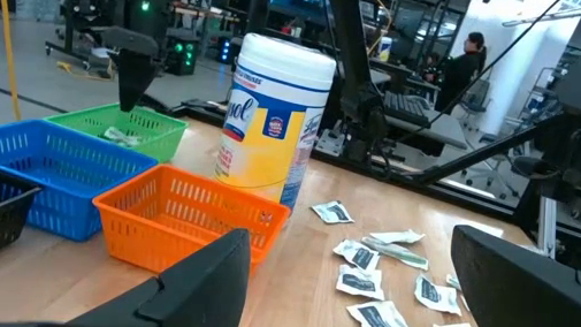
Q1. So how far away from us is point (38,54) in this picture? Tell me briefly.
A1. The camera is separated from point (38,54) by 140.8 in.

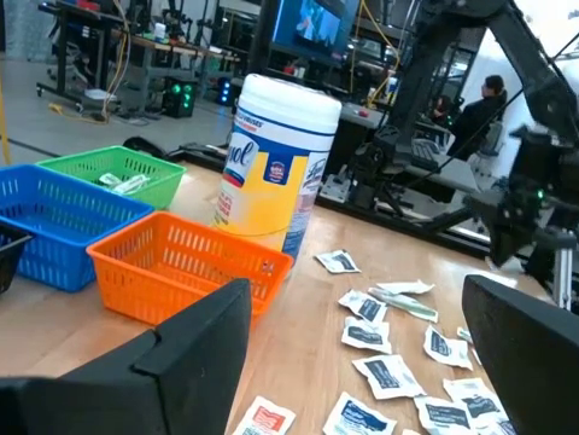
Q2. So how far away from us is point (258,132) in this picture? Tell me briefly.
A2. The camera is separated from point (258,132) by 14.7 in.

